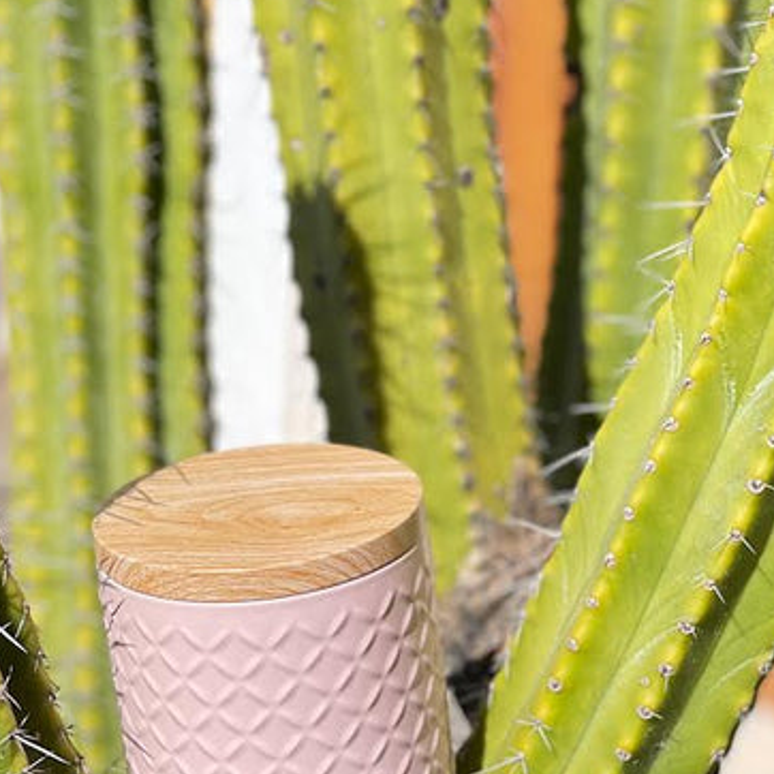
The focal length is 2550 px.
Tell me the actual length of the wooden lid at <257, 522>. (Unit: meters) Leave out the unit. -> 0.099
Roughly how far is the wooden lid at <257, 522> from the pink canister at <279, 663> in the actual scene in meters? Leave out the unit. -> 0.052
